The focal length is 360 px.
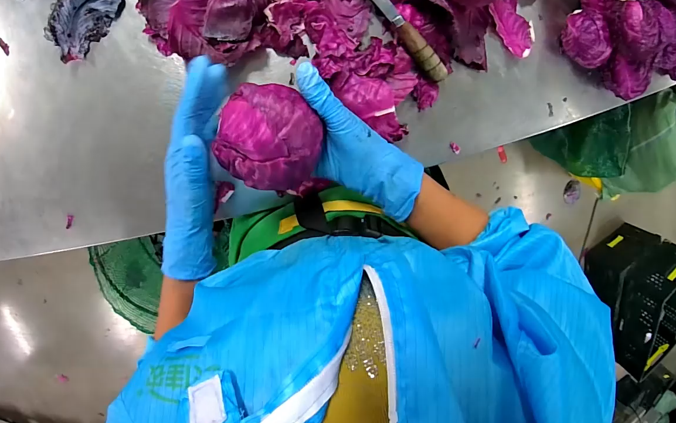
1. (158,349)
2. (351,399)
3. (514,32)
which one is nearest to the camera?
(351,399)

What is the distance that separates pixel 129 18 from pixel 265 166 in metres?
0.309

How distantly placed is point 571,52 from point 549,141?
0.819 metres

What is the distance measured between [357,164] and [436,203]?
0.094 metres

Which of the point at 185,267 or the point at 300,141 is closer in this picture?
the point at 300,141

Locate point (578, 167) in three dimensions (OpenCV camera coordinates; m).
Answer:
(0.843, -0.107, 1.045)

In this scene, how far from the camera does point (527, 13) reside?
43.0 cm

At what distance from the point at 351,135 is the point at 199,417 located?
24.1cm

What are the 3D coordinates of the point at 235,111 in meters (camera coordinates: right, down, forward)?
(-0.083, -0.081, 0.279)

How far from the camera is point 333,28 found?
15.20 inches

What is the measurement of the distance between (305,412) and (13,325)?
2.035m

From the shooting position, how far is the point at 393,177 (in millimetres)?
321

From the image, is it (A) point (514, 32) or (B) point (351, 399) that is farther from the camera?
(A) point (514, 32)

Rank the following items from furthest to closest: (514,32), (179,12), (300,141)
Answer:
(514,32) > (179,12) > (300,141)

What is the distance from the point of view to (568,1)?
0.443 m

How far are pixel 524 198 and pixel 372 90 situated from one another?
4.261 ft

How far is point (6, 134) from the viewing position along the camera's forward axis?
36.9 centimetres

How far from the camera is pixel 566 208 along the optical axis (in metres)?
1.478

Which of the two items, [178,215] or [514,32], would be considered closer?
[178,215]

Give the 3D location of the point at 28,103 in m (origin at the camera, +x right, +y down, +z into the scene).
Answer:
(-0.451, -0.139, 0.366)

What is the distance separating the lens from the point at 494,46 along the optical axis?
435 mm

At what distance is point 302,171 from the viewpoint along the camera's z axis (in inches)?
11.65

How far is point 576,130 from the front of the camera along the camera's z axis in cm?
91.5
